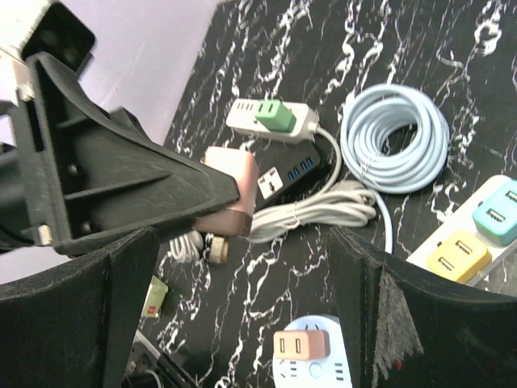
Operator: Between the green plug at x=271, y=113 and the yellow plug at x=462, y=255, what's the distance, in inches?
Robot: 10.5 inches
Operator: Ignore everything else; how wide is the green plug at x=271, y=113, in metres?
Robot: 0.055 metres
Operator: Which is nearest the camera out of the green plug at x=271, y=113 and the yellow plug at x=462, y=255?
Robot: the yellow plug
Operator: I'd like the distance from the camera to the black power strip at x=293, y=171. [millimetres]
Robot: 418 millimetres
